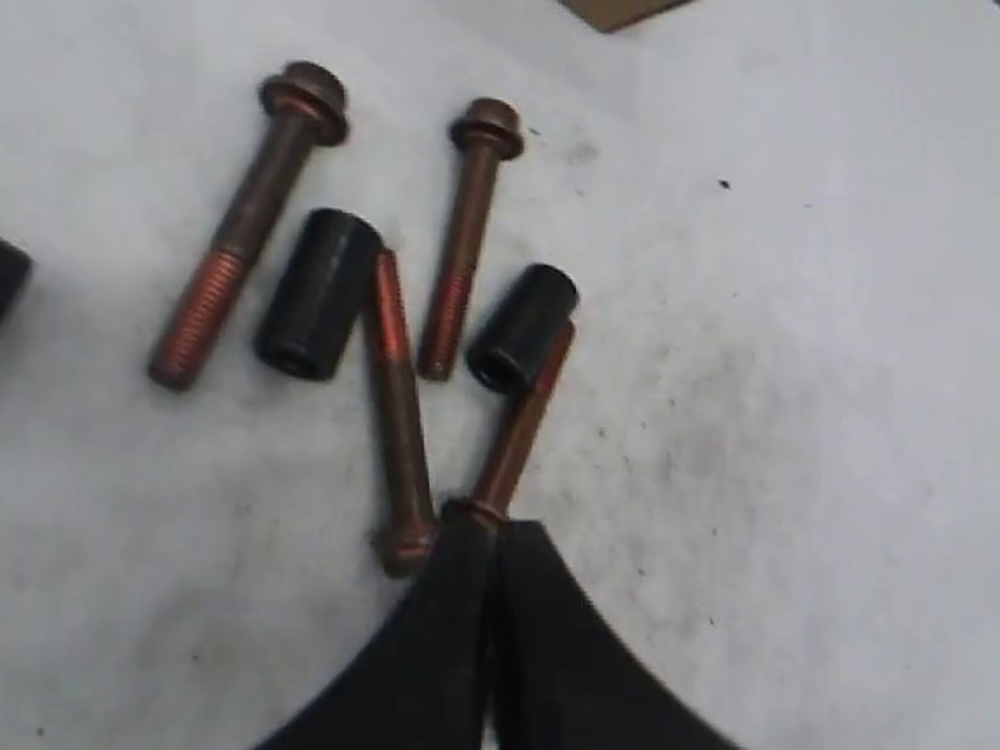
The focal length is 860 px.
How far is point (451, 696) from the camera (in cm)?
7.4
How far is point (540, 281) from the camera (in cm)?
23.1
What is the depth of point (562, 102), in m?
0.266
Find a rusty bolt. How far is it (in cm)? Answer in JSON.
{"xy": [402, 546], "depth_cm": 19.2}
